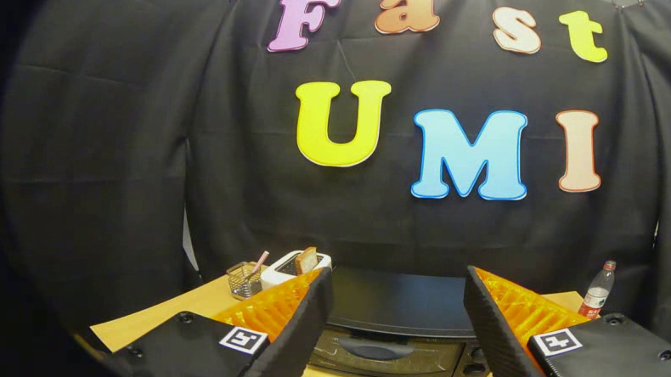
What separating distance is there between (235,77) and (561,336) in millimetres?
1149

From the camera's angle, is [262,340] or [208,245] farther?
[208,245]

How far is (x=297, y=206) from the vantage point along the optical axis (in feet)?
2.947

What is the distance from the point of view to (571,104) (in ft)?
1.941

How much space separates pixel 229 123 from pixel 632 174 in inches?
57.69

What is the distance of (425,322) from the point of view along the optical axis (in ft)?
1.227

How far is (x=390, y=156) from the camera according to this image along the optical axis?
0.796m

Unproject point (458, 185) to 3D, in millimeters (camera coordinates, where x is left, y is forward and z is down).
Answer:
(-353, 739, -5)

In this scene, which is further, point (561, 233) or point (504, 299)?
point (561, 233)

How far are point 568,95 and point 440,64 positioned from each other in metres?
0.460

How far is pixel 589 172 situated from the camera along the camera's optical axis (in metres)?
0.588

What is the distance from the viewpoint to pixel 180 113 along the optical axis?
2.974ft

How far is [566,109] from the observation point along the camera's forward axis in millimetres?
599

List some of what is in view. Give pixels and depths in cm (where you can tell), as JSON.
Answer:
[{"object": "white toaster", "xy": [286, 266], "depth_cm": 66.4}, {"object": "plastic bottle", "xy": [598, 289], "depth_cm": 36.8}, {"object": "small wire basket", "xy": [245, 279]}, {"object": "toaster oven", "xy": [396, 327], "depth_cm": 37.1}]

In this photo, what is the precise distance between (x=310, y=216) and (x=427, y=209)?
0.371 metres

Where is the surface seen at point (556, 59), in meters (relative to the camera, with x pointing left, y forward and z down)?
(-0.719, 0.588, -0.497)

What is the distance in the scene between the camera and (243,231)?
961 mm

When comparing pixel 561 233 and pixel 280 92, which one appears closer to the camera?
pixel 561 233
